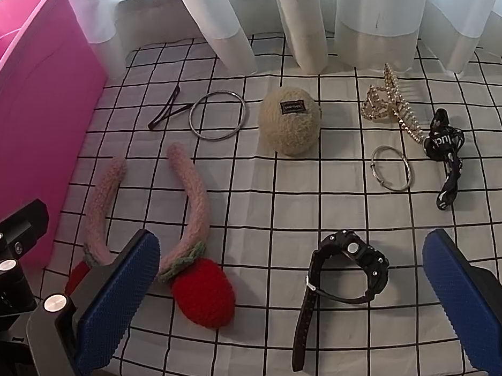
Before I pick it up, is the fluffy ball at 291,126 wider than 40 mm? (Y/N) Y
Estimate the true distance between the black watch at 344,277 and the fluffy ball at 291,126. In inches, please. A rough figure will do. 6 in
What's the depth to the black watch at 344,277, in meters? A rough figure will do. 0.29 m
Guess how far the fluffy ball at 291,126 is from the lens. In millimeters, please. 332 mm
